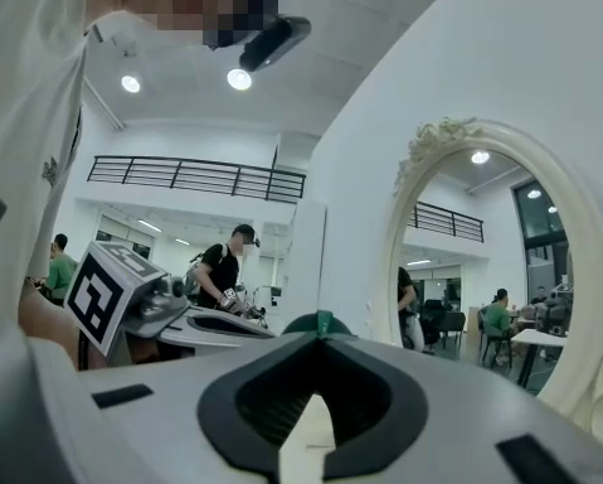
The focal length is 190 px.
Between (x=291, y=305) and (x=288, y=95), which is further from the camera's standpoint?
(x=288, y=95)

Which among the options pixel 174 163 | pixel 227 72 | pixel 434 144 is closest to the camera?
pixel 434 144

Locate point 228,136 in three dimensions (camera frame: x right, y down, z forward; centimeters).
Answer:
(-183.8, -257.6, 423.6)

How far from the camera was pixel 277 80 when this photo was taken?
10.687 ft

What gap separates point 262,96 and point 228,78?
82.3 cm

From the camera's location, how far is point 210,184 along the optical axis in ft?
13.09

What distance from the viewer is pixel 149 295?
0.486 feet

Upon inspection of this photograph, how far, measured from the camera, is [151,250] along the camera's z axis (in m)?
4.86

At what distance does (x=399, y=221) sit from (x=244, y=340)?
51.4 cm

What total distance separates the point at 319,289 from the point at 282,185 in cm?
321.0

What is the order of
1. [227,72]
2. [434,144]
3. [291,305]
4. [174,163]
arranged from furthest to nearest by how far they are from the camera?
1. [174,163]
2. [227,72]
3. [291,305]
4. [434,144]

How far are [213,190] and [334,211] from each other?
11.730 feet

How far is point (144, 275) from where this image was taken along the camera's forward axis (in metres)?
0.15

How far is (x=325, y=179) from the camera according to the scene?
1733mm

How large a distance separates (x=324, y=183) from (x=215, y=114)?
4018mm

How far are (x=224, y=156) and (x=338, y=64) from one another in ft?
10.40

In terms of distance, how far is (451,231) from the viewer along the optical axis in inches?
171.55

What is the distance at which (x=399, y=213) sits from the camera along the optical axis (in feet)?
1.65

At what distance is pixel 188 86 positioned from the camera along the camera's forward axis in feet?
10.72

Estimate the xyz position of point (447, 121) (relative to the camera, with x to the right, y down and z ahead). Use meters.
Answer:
(0.292, -0.246, 0.282)

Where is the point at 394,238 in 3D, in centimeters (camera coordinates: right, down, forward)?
(27.8, -0.9, 52.9)

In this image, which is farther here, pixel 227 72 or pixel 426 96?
pixel 227 72

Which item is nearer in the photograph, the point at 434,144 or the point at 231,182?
the point at 434,144
